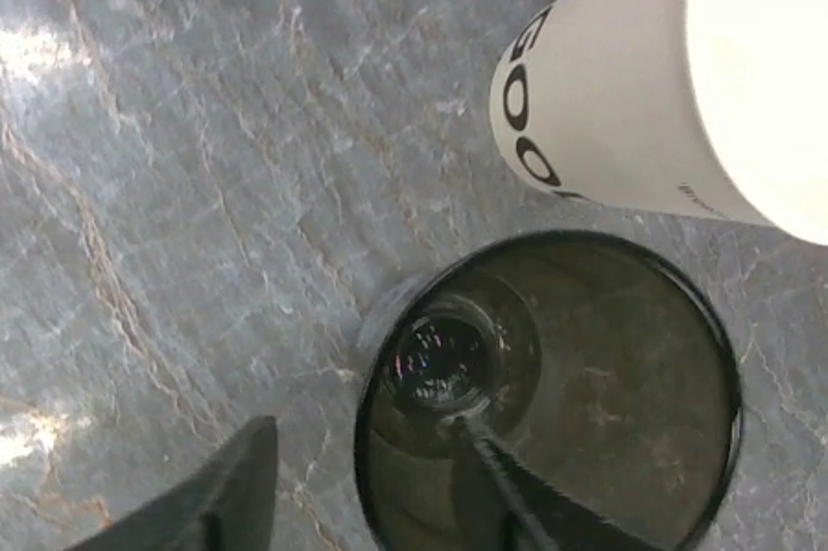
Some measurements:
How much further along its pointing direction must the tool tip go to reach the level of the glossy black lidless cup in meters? 0.054 m
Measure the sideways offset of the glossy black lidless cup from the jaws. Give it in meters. 0.056 m to the right
